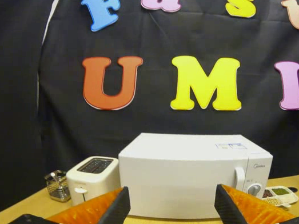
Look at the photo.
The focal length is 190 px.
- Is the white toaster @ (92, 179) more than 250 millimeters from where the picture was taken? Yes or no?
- yes
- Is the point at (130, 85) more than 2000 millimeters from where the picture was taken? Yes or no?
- no
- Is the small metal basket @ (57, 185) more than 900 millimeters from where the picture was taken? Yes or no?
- no
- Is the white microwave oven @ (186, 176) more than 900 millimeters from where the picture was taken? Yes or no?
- no
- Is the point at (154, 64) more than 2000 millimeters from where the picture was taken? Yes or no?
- no
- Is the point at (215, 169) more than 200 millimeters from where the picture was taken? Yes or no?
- yes
